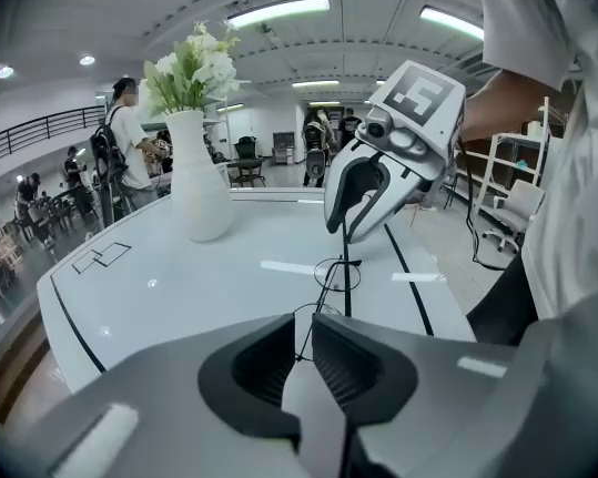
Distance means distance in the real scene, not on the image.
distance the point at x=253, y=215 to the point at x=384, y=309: 318 millimetres
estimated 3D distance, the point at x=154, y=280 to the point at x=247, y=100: 5898 millimetres
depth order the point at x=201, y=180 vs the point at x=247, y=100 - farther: The point at x=247, y=100
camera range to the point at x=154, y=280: 201 millimetres
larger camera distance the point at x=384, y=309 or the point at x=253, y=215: The point at x=253, y=215
